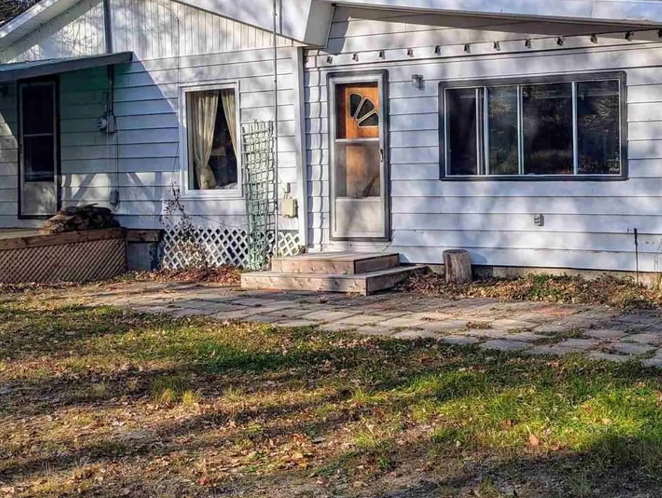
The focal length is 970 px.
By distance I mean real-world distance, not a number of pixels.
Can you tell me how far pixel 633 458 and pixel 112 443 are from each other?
8.24 feet

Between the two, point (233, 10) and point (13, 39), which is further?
point (13, 39)

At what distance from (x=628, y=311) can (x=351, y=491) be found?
184 inches

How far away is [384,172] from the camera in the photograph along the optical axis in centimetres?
1063

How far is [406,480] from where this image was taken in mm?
4313

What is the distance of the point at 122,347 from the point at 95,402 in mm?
1638

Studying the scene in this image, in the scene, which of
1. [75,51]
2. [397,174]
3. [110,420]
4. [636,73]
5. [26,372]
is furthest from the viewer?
[75,51]

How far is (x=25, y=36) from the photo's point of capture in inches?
551

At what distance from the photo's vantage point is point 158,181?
1254cm

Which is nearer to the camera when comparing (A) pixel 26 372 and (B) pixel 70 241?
(A) pixel 26 372

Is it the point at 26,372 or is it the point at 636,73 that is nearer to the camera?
the point at 26,372

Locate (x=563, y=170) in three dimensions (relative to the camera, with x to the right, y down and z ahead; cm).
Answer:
(228, -77, 935)

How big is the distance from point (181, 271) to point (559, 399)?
7478mm

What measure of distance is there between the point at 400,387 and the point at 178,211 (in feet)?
23.1

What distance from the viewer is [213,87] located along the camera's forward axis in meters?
11.9

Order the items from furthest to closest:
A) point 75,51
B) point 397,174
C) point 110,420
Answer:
point 75,51
point 397,174
point 110,420

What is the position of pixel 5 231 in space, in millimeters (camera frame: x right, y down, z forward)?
(-4080, -260, 13274)

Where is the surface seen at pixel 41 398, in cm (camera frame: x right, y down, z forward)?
(-165, 85, 610)

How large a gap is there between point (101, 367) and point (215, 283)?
14.2 ft

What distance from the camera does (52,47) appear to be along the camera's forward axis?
13.7m

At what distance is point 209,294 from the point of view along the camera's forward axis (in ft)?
33.8

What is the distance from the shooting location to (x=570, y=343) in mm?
6891

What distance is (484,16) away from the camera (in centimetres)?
915
